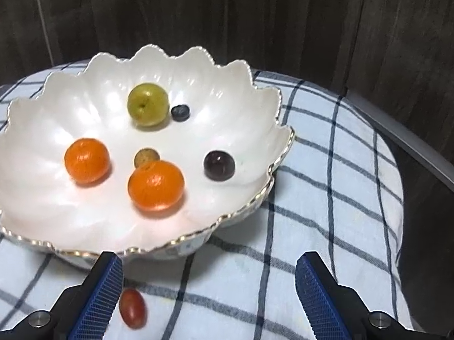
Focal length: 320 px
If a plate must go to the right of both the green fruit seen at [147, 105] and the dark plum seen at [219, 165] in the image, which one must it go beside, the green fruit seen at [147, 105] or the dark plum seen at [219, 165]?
The dark plum.

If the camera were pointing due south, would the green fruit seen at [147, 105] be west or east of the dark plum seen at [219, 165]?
East.

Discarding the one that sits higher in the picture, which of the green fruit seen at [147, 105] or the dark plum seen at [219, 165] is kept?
The dark plum.

